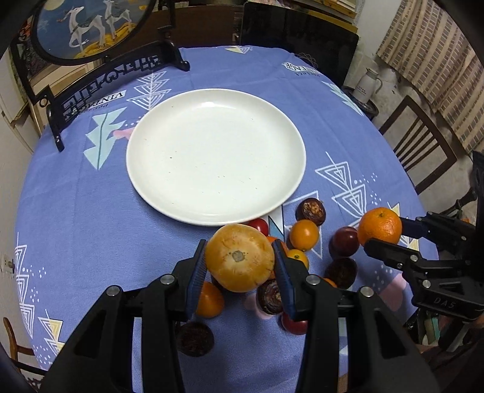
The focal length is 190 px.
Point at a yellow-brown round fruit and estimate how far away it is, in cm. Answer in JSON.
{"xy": [239, 254], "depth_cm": 9.8}
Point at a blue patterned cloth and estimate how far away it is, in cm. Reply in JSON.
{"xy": [86, 234], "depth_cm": 18.9}
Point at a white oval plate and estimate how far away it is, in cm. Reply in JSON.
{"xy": [210, 156], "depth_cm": 26.1}
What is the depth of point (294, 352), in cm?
15.5
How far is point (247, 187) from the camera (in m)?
0.244
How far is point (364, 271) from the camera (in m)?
0.210
